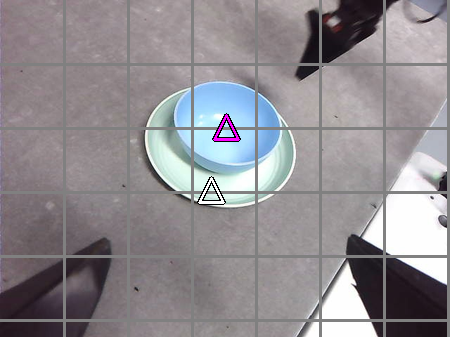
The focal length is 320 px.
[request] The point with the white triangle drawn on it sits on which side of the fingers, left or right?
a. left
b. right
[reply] a.
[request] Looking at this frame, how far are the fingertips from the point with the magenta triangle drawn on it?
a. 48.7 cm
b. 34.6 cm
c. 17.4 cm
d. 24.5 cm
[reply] b.
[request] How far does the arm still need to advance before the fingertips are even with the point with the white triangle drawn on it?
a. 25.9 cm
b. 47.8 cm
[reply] a.
